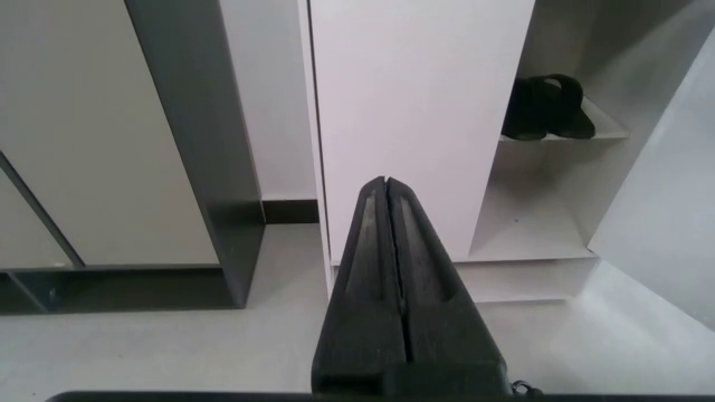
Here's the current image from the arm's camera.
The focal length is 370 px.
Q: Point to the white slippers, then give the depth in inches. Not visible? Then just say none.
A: none
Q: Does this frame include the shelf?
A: yep
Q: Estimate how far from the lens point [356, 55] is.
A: approx. 16.1 in
